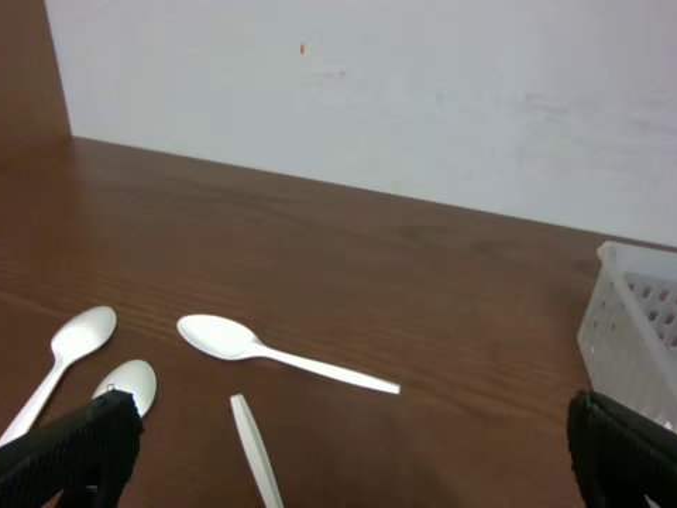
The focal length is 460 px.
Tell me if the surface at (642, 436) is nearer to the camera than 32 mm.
no
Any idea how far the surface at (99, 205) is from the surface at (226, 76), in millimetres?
233 mm
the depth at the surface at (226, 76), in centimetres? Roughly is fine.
61 cm
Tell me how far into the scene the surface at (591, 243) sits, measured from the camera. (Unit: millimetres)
564 mm
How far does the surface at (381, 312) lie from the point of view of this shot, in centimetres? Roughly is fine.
41 cm
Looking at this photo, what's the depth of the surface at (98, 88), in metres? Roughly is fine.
0.66 m
